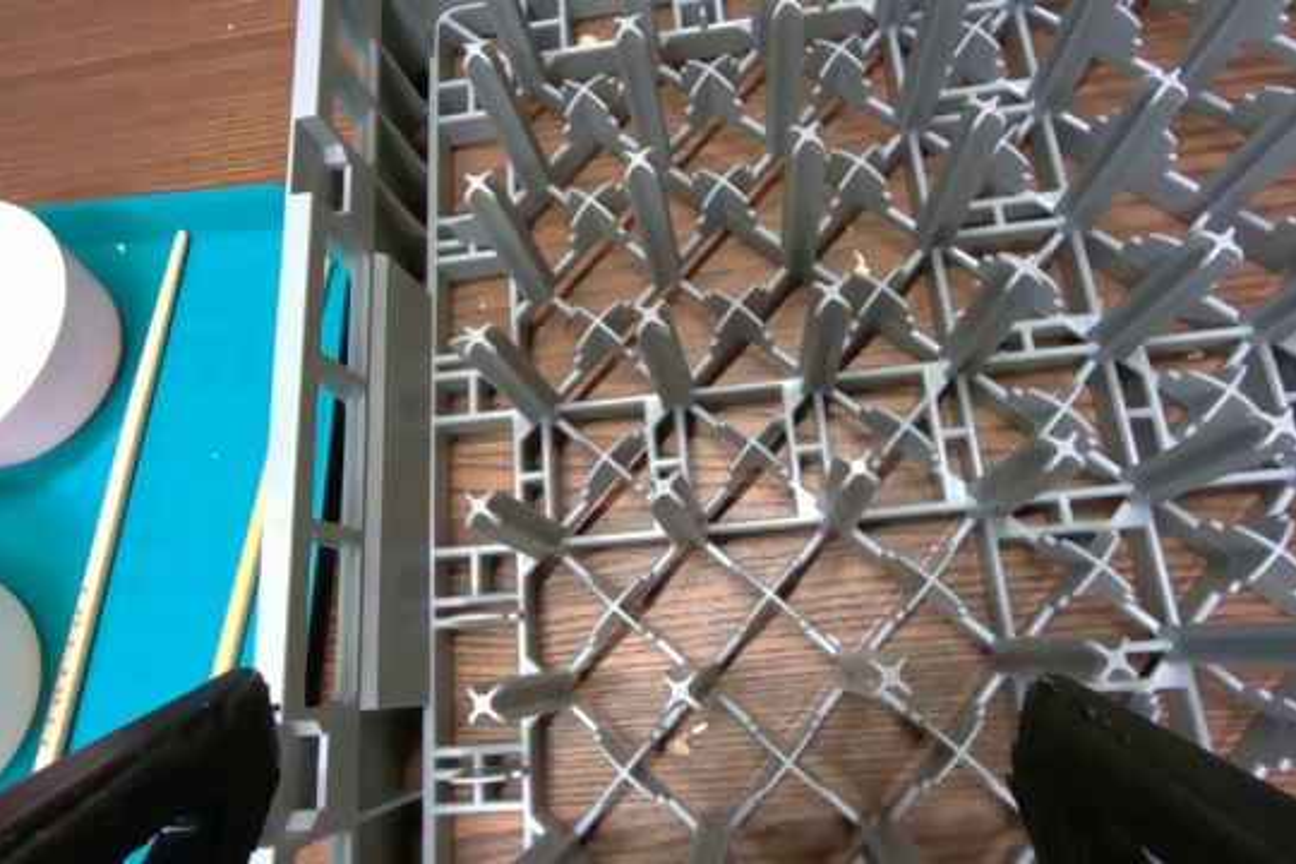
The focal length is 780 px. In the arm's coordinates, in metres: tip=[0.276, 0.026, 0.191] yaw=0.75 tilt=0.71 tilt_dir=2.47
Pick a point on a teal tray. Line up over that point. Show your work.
Teal tray: pixel (3, 519)
Going straight down, the gripper lands at: (712, 669)
Gap right in the picture ≈ -0.316 m
Gap up in the picture ≈ 0.059 m
Picture right, in the arm's axes = (cos(yaw), sin(yaw)) = (cos(0.75), sin(0.75)) = (0.732, 0.682)
Picture up, in the arm's axes = (-sin(yaw), cos(yaw)) = (-0.682, 0.732)
Move = gap right · picture right + gap up · picture up = -0.316 · (0.732, 0.682) + 0.059 · (-0.682, 0.732) = (-0.272, -0.172) m
New position = tip + move = (0.276, 0.026) + (-0.272, -0.172) = (0.004, -0.146) m
Length of the move = √((-0.272)² + (-0.172)²) = 0.322 m
Lined up before the move (within 0.02 m)? 0.322 ≥ 0.02, so no
